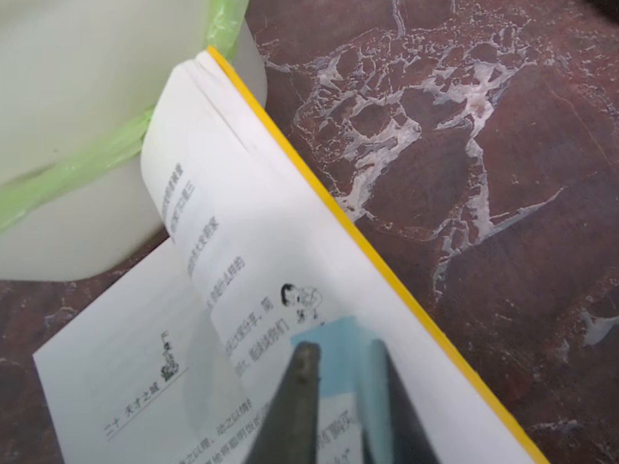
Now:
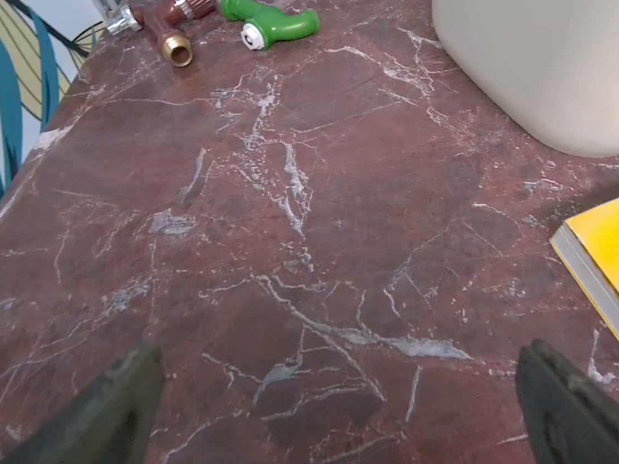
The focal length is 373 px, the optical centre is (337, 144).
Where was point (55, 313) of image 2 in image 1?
out of view
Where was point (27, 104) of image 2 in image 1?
out of view
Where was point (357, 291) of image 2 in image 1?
out of view
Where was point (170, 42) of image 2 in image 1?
out of view
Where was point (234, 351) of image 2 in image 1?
out of view
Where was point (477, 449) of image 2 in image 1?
out of view
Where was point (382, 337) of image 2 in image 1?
out of view
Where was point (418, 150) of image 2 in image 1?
out of view
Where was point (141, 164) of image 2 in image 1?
out of view
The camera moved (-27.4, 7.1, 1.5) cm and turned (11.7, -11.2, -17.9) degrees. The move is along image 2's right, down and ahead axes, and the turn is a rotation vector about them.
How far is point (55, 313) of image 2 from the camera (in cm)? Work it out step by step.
Match in image 1: out of view, so can't triangulate
Depth by eye ≈ 21.9 cm
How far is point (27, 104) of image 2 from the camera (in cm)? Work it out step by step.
Match in image 1: out of view, so can't triangulate
Depth by eye ≈ 37.0 cm
